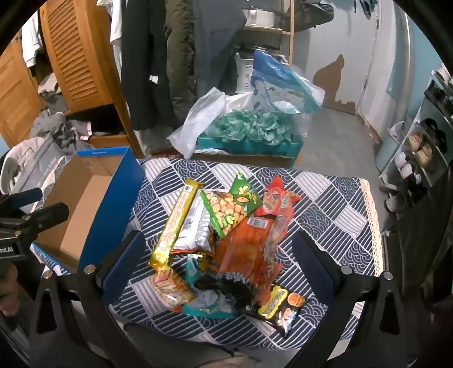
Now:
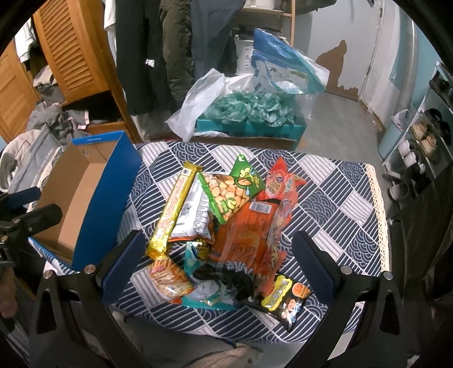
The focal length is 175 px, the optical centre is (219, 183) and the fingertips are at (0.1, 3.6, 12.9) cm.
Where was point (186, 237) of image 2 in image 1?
[188, 250]
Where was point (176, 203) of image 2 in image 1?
[178, 218]
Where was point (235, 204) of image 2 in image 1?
[234, 219]
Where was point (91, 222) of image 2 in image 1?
[96, 233]
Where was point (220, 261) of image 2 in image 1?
[220, 272]
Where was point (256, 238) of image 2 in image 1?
[254, 251]
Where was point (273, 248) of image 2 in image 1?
[270, 260]
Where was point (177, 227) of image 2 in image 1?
[179, 240]
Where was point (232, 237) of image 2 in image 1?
[231, 250]
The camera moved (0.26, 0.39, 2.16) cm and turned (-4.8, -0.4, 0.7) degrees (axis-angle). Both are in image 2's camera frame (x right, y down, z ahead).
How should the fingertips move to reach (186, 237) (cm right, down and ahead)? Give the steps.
In image 1: (188, 250)
Lens distortion: small
Without the rotation = (188, 250) rotated by (4.8, 0.4, -0.7) degrees = (191, 234)
Shift in x = 191 − 186 = 5 px, too small to triangulate
Depth ≈ 26.7 cm
Right of the camera ≈ -5.2 cm
Down from the camera ≈ 8.7 cm
From the fingertips = (right, down, depth) − fingertips = (-5.2, 8.7, 26.7) − (0.1, 3.6, 12.9) = (-5.3, 5.1, 13.8) cm
Between the fingers? no
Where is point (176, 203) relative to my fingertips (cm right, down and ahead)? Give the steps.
In image 1: (178, 218)
Lens distortion: small
Without the rotation = (178, 218) rotated by (4.8, 0.4, -0.7) degrees = (180, 203)
Shift in x = 180 − 176 = 4 px, too small to triangulate
Depth ≈ 31.9 cm
Right of the camera ≈ -8.0 cm
Down from the camera ≈ 3.9 cm
From the fingertips = (right, down, depth) − fingertips = (-8.0, 3.9, 31.9) − (0.1, 3.6, 12.9) = (-8.1, 0.3, 19.0) cm
Between the fingers? no
